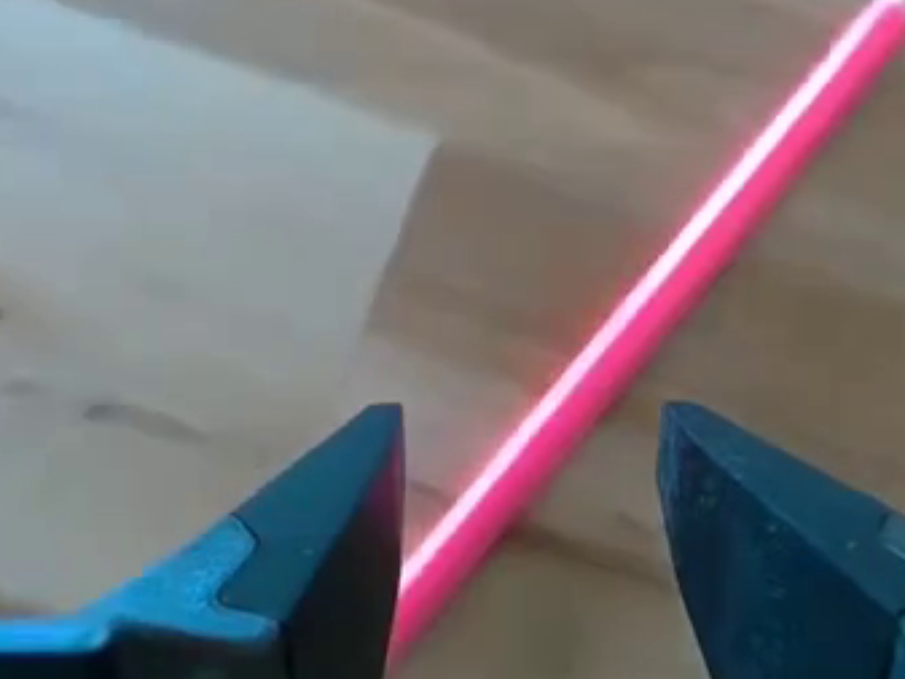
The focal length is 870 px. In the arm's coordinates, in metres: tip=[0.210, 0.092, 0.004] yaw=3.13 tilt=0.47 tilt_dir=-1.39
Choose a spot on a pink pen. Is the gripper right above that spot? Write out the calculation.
Pink pen: pixel (672, 283)
Going straight down, the gripper lands at: (544, 426)
Error right in the image ≈ 0.020 m
Error up in the image ≈ 0.021 m
Image right, in the arm's axes = (cos(yaw), sin(yaw)) = (cos(3.13), sin(3.13)) = (-1.000, 0.012)
Image up, in the arm's axes = (-sin(yaw), cos(yaw)) = (-0.012, -1.000)
Move = error right × image right + error up × image up = 0.020 × (-1.000, 0.012) + 0.021 × (-0.012, -1.000) = (-0.020, -0.021) m
Goal = tip + move = (0.210, 0.092) + (-0.020, -0.021) = (0.190, 0.071) m
Distance to move = √((-0.020)² + (-0.021)²) = 0.029 m
Lined up (within 0.02 m)? 0.029 ≥ 0.02, so no
